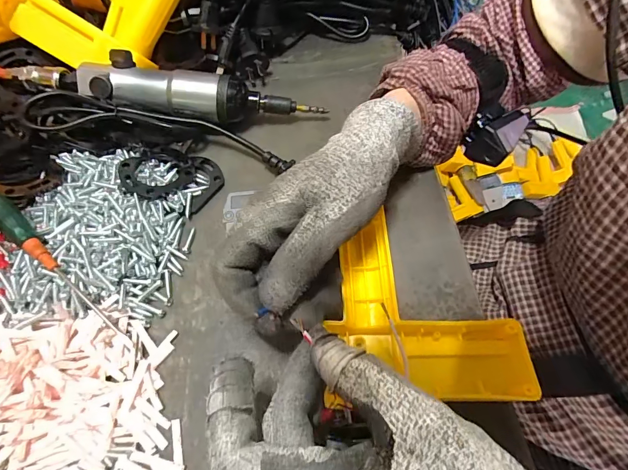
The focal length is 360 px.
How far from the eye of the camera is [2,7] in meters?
0.31

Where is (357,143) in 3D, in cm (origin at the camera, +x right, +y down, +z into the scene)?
(2.6, -5.5, 21.5)

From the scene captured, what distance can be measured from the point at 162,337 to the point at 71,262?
81mm

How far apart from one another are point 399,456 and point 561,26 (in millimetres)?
303

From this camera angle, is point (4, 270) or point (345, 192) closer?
point (345, 192)

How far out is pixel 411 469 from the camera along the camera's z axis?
127mm

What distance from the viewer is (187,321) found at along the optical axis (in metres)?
0.26

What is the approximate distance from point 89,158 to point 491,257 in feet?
1.48

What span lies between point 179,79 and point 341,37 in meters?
0.20

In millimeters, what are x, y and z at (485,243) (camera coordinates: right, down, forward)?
(216, 9, 463)

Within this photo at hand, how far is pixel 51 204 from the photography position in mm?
267

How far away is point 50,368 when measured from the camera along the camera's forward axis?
219 mm

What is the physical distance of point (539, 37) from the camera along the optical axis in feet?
0.90

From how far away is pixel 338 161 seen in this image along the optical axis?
205 mm

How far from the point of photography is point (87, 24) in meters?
0.31

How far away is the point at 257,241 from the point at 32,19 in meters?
0.31

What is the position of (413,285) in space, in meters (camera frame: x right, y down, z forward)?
(0.071, 0.036, 0.263)

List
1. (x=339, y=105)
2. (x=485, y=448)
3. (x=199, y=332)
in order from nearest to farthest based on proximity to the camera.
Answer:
1. (x=485, y=448)
2. (x=199, y=332)
3. (x=339, y=105)

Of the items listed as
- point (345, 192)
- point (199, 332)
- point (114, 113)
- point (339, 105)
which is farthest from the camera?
point (339, 105)

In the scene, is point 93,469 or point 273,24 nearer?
point 93,469

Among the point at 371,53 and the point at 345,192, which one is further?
the point at 371,53

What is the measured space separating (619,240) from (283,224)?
0.699 feet

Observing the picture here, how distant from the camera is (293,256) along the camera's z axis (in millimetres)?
192
